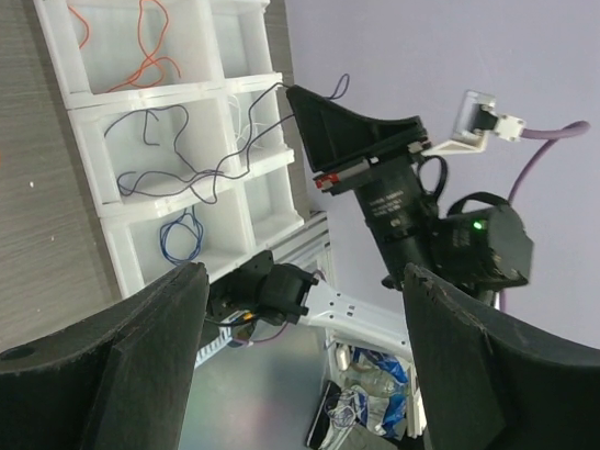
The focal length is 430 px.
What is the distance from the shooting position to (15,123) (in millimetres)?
441

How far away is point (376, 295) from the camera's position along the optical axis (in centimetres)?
95.8

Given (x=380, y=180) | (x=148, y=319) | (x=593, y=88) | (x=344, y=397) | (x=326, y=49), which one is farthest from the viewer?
(x=344, y=397)

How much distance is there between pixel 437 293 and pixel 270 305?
530mm

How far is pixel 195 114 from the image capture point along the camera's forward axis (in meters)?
0.587

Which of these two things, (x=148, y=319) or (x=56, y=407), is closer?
(x=56, y=407)

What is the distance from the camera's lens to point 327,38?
82.6 centimetres

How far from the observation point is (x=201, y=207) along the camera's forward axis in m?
0.639

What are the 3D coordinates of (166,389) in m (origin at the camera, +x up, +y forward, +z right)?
(-0.041, 0.109, -0.033)

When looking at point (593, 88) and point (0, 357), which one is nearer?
point (0, 357)

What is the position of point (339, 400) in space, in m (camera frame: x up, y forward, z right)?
(-0.414, 1.020, 0.094)

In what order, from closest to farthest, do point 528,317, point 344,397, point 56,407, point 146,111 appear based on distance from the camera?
point 56,407
point 146,111
point 528,317
point 344,397

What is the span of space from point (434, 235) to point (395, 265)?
0.044 meters

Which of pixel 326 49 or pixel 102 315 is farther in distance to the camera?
pixel 326 49

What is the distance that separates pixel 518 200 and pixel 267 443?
2.106 feet

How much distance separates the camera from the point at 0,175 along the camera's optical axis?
43.3cm

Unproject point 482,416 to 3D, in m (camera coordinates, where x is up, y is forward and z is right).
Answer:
(-0.037, 0.082, 0.035)

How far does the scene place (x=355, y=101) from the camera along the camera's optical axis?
832 millimetres

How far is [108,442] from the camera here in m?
0.078

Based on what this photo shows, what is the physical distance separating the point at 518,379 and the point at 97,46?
0.563m

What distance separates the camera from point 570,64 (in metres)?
0.627

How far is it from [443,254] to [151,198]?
13.28 inches

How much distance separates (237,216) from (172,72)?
21.5cm
